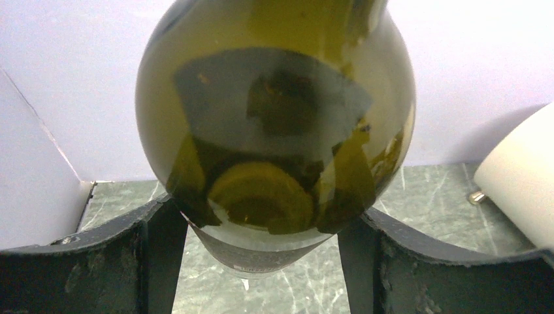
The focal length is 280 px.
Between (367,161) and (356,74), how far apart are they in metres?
0.02

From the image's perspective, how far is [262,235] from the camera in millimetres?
81

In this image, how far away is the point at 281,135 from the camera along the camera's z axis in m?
0.06

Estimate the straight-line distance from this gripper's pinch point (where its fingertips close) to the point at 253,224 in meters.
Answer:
0.07

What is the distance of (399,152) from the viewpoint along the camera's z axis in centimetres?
8.0

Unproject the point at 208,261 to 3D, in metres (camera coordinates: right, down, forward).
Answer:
(-0.110, 0.166, 0.453)

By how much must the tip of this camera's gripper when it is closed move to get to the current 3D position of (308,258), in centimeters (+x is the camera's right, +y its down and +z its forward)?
(6.0, 14.7, 31.8)

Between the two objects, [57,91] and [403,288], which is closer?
[403,288]

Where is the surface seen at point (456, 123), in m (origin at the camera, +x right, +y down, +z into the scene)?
(0.351, -0.068, 0.542)

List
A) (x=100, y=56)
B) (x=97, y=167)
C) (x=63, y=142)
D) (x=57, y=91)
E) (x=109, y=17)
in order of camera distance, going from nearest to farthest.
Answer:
(x=109, y=17), (x=100, y=56), (x=57, y=91), (x=63, y=142), (x=97, y=167)

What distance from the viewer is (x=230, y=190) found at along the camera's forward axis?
0.07 m

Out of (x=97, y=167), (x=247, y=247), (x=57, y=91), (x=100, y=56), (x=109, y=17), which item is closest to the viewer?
(x=247, y=247)

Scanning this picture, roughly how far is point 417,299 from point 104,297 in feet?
0.25

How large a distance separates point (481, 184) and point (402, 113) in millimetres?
571

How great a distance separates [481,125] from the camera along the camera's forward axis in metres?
0.56

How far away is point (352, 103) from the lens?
6.4 centimetres

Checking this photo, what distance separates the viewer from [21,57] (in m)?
0.37

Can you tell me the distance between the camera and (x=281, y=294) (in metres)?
0.43

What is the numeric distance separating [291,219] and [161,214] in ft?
0.18

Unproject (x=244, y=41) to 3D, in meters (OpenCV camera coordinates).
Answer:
(-0.007, -0.024, 0.059)

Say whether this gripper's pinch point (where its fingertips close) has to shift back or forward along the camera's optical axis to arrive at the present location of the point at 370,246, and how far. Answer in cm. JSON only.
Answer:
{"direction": "back", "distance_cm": 5.7}

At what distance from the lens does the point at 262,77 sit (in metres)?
0.06

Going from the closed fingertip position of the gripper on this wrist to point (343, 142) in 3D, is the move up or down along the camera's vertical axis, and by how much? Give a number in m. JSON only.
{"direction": "up", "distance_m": 0.021}

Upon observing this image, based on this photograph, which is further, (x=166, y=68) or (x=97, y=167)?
(x=97, y=167)

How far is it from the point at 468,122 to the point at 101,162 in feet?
2.31

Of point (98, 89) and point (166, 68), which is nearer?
point (166, 68)

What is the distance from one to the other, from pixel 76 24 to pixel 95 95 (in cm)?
10.5
